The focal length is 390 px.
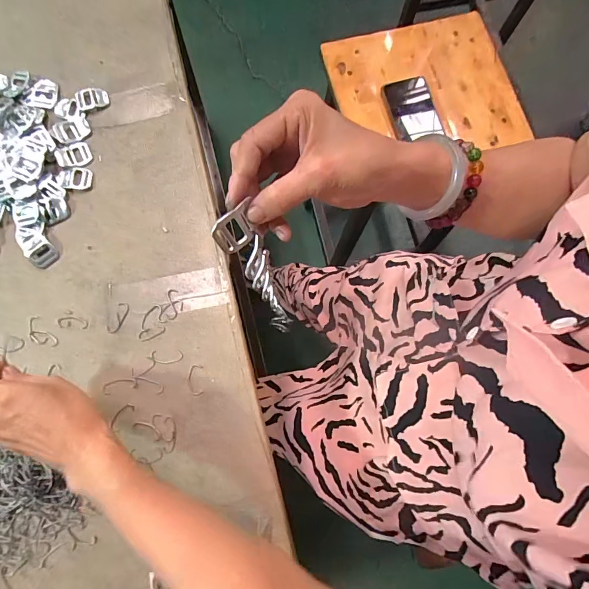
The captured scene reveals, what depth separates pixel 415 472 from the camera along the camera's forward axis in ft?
1.21

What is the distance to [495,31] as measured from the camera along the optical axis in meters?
1.30

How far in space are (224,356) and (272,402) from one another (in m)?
0.23

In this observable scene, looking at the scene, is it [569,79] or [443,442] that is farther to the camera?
[569,79]

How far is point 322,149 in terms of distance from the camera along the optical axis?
0.24m

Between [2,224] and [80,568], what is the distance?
0.38 m

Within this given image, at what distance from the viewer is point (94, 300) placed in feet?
1.40

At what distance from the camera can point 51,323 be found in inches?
16.57

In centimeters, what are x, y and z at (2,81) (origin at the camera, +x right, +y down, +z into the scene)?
(-36.6, -26.6, 48.0)

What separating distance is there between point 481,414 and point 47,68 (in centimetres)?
62.4

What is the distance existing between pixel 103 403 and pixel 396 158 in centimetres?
36.8

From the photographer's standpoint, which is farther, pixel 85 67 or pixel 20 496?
pixel 85 67

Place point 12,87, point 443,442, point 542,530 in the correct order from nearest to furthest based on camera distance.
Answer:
point 542,530, point 443,442, point 12,87

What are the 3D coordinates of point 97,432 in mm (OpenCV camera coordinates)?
(-157, 110, 300)

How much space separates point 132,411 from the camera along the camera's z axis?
0.40 meters

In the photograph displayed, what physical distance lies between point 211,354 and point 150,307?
3.44 inches

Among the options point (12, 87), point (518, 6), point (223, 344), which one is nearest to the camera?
point (223, 344)

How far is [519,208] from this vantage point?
0.33 m

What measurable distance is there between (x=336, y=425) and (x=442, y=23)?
0.72 m

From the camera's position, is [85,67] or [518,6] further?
[518,6]

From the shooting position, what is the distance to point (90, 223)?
445 mm

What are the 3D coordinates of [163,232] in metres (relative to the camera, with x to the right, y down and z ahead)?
(-0.152, -0.072, 0.444)

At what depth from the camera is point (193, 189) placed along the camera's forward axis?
459 millimetres
